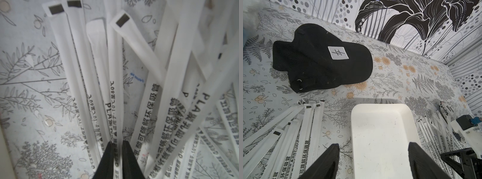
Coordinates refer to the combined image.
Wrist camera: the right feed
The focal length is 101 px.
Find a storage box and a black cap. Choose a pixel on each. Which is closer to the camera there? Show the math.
Storage box: pixel (380, 131), depth: about 27.5 cm
Black cap: pixel (320, 62), depth: about 21.9 cm
Compare the depths: 21.9 < 27.5
Closer: black cap
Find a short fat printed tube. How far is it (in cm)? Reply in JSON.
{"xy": [446, 111], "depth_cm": 40.3}
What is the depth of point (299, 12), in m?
0.34
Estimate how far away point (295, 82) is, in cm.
22.5
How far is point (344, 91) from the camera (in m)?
0.29
